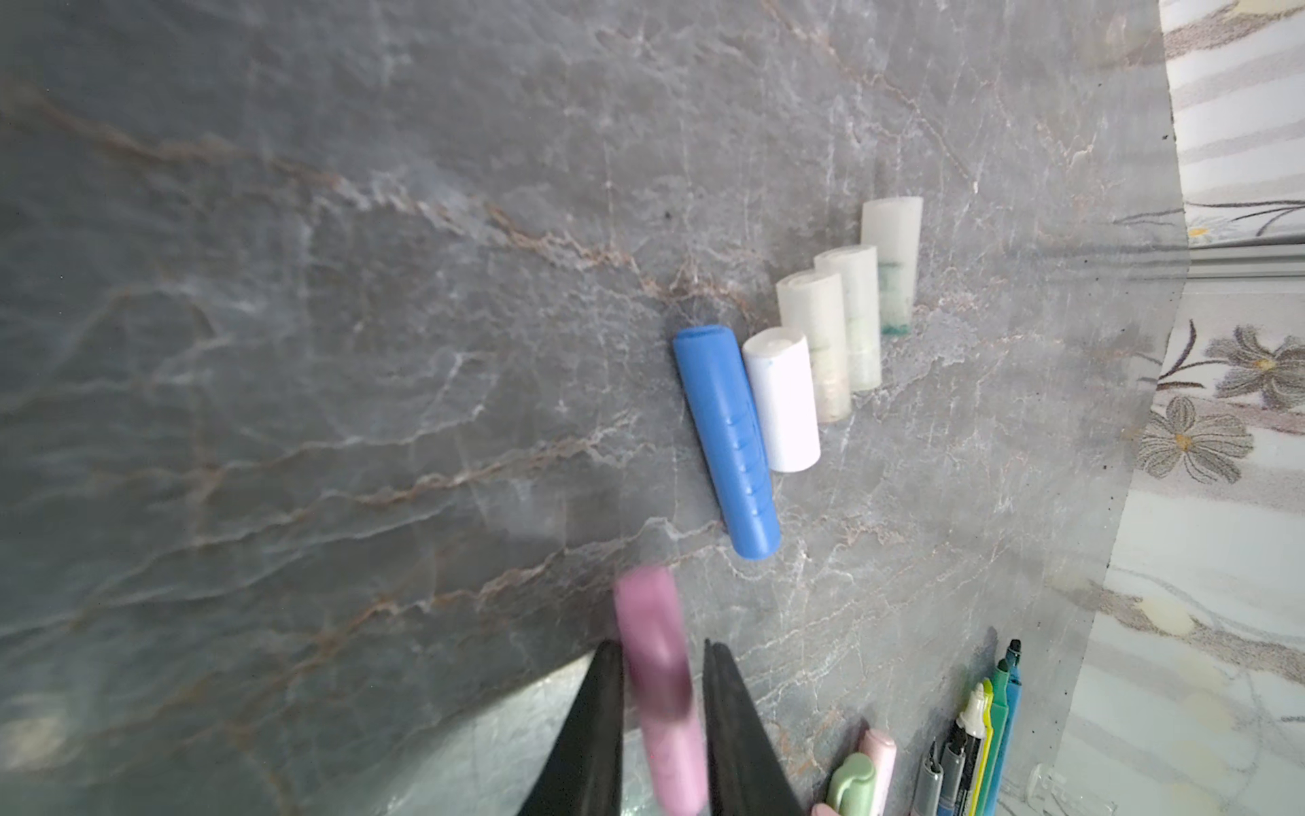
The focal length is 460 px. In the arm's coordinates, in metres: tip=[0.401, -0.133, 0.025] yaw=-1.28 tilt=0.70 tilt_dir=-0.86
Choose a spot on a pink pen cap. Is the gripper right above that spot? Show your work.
Pink pen cap: at (656, 664)
Where the gripper would land: (663, 666)
Gap right in the picture ≈ -0.002 m
Gap up in the picture ≈ 0.002 m
Picture right, in the arm's axes = (cos(yaw), sin(yaw)) = (cos(-1.28), sin(-1.28)) = (0.287, -0.958)
Picture up, in the arm's axes = (-sin(yaw), cos(yaw)) = (0.958, 0.287)
Move = gap right * picture right + gap up * picture up = -0.002 * (0.287, -0.958) + 0.002 * (0.958, 0.287) = (0.001, 0.002) m
Goal = tip + move = (0.401, -0.133) + (0.001, 0.002) = (0.402, -0.131) m
Length of the move = sqrt(0.001^2 + 0.002^2) = 0.002 m
Lined up (within 0.02 m)? 0.002 < 0.02, so yes
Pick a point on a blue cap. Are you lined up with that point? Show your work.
Blue cap: at (728, 437)
Where the gripper would land: (663, 666)
Gap right in the picture ≈ 0.022 m
Gap up in the picture ≈ 0.041 m
Picture right, in the arm's axes = (cos(yaw), sin(yaw)) = (cos(-1.28), sin(-1.28)) = (0.287, -0.958)
Picture up, in the arm's axes = (-sin(yaw), cos(yaw)) = (0.958, 0.287)
Move = gap right * picture right + gap up * picture up = 0.022 * (0.287, -0.958) + 0.041 * (0.958, 0.287) = (0.046, -0.009) m
Goal = tip + move = (0.401, -0.133) + (0.046, -0.009) = (0.447, -0.142) m
Length of the move = sqrt(0.046^2 + (-0.009)^2) = 0.047 m
Lined up (within 0.02 m)? 0.047 >= 0.02, so no
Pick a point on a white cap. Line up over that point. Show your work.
White cap: at (780, 400)
Where the gripper would land: (663, 666)
Gap right in the picture ≈ 0.037 m
Gap up in the picture ≈ 0.048 m
Picture right, in the arm's axes = (cos(yaw), sin(yaw)) = (cos(-1.28), sin(-1.28)) = (0.287, -0.958)
Picture up, in the arm's axes = (-sin(yaw), cos(yaw)) = (0.958, 0.287)
Move = gap right * picture right + gap up * picture up = 0.037 * (0.287, -0.958) + 0.048 * (0.958, 0.287) = (0.057, -0.022) m
Goal = tip + move = (0.401, -0.133) + (0.057, -0.022) = (0.458, -0.155) m
Length of the move = sqrt(0.057^2 + (-0.022)^2) = 0.061 m
Lined up already (within 0.02 m)? 0.061 >= 0.02, so no
